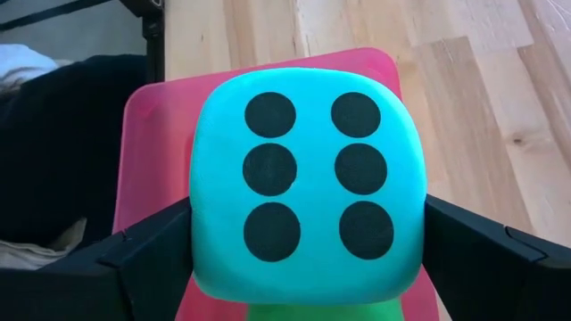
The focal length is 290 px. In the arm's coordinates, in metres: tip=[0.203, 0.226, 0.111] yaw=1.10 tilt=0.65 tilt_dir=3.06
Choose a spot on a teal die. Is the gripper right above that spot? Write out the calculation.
Teal die: pixel (308, 182)
Spot straight below the gripper: (312, 208)
Gap right in the image ≈ 0.004 m
Gap up in the image ≈ 0.006 m
Image right, in the arm's axes = (cos(yaw), sin(yaw)) = (cos(1.10), sin(1.10)) = (0.454, 0.891)
Image up, in the arm's axes = (-sin(yaw), cos(yaw)) = (-0.891, 0.454)
Move = gap right · image right + gap up · image up = 0.004 · (0.454, 0.891) + 0.006 · (-0.891, 0.454) = (-0.004, 0.006) m
Target = tip + move = (0.203, 0.226) + (-0.004, 0.006) = (0.199, 0.232) m
Distance to move = √((-0.004)² + 0.006²) = 0.007 m
Lined up (within 0.02 m)? 0.007 < 0.02, so yes
